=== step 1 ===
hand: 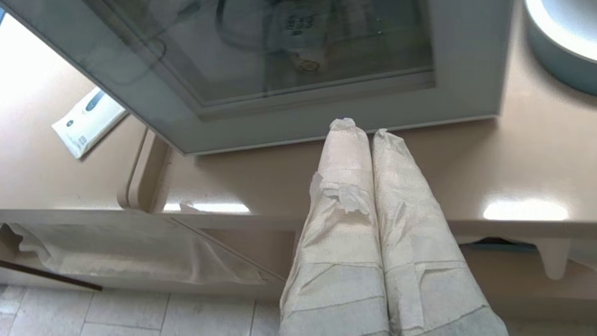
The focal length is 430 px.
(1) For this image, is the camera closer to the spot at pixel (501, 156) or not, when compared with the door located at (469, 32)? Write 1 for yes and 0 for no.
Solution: 0
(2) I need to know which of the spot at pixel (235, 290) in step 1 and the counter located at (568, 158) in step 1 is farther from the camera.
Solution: The spot at pixel (235, 290) in step 1
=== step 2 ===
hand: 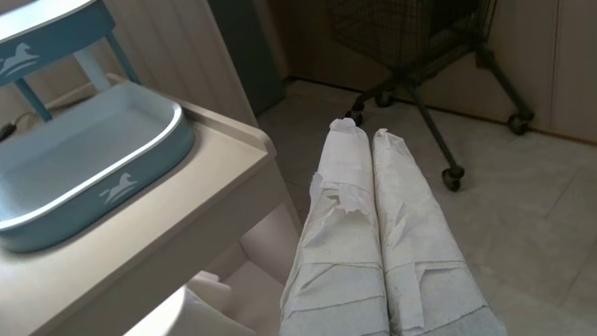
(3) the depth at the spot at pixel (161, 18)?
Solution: 119.8 cm
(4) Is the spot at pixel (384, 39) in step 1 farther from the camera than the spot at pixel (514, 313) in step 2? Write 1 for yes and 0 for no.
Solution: 0
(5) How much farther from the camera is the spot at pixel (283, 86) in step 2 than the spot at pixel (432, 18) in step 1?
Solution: 263.9 cm
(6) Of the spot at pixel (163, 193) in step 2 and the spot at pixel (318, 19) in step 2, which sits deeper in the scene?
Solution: The spot at pixel (318, 19) in step 2
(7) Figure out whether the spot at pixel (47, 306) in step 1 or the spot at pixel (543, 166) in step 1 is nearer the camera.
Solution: The spot at pixel (543, 166) in step 1
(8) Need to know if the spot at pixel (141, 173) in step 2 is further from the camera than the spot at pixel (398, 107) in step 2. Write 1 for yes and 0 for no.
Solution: 0
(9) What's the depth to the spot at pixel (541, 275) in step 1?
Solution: 80.6 cm
